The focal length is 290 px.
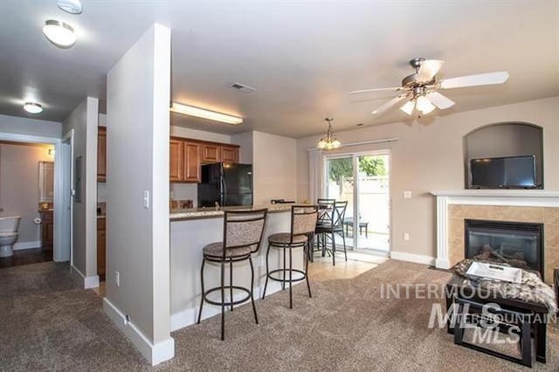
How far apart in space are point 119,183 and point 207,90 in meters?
1.47

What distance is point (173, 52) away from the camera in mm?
2439

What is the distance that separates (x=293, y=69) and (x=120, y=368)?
2814mm

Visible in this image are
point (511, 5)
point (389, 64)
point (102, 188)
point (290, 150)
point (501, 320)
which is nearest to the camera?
point (511, 5)

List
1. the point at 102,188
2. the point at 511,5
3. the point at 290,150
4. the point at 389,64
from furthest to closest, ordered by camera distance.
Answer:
the point at 290,150, the point at 102,188, the point at 389,64, the point at 511,5

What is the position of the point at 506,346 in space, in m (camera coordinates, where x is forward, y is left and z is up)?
(2.27, -1.79, -1.27)

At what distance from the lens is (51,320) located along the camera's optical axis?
8.86 ft

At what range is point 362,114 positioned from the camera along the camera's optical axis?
4523 millimetres

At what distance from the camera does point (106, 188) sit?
286cm

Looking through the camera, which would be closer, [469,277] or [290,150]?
[469,277]

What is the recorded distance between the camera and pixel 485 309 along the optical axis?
221cm

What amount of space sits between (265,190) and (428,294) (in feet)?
11.6

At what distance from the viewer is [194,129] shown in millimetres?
5512

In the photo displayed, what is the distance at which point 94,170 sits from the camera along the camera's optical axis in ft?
11.9

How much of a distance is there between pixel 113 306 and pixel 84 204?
1.60 metres

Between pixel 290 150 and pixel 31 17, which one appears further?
pixel 290 150

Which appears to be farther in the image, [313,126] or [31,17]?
[313,126]

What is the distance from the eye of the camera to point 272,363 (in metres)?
2.04

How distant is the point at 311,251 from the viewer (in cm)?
506

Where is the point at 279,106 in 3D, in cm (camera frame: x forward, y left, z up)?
(408, -1, 112)

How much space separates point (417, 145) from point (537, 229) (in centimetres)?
200

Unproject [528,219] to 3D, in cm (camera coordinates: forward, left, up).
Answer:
(387, -336, -45)

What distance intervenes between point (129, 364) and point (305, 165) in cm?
508
